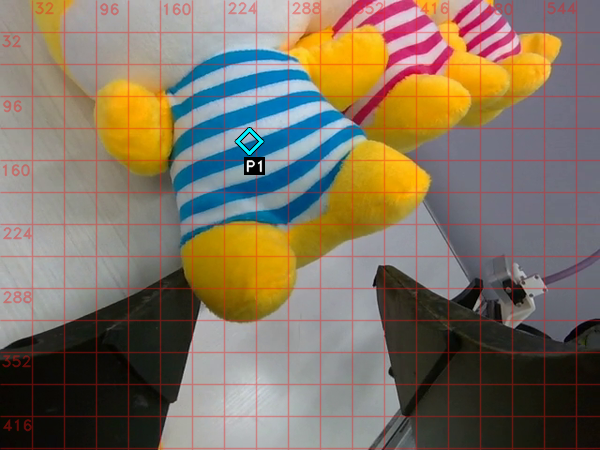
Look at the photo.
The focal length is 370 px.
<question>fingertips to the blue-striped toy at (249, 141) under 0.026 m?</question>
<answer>No.</answer>
